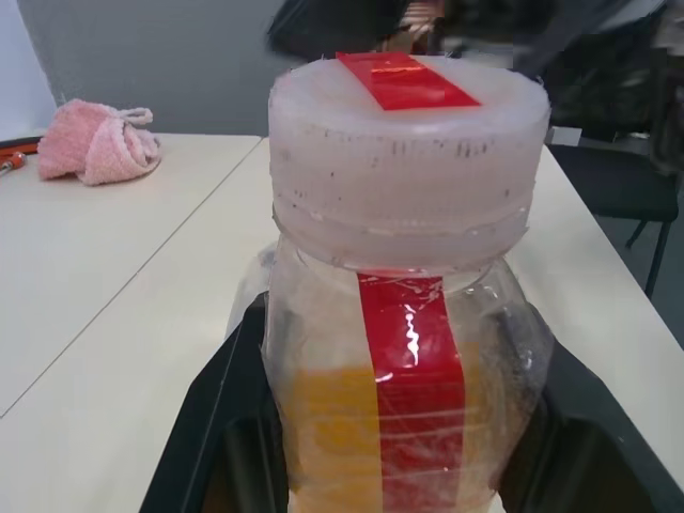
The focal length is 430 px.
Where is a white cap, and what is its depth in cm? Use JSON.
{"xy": [419, 187], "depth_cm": 5.4}
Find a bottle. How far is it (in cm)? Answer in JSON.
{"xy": [409, 280], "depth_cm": 5.9}
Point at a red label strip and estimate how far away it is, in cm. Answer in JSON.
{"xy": [419, 478], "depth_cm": 6.3}
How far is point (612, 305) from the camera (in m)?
0.302
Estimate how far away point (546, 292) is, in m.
0.314
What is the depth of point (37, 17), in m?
0.668
